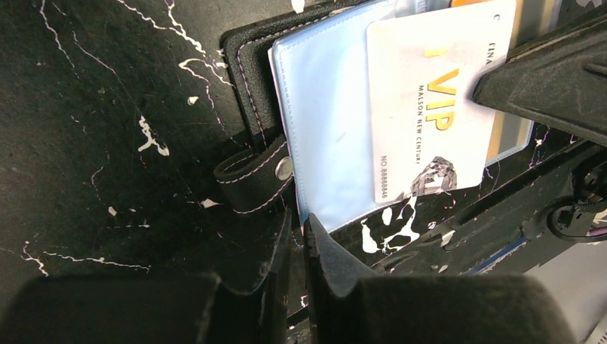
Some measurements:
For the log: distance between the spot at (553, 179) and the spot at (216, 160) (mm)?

257

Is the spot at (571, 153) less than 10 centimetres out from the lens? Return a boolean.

False

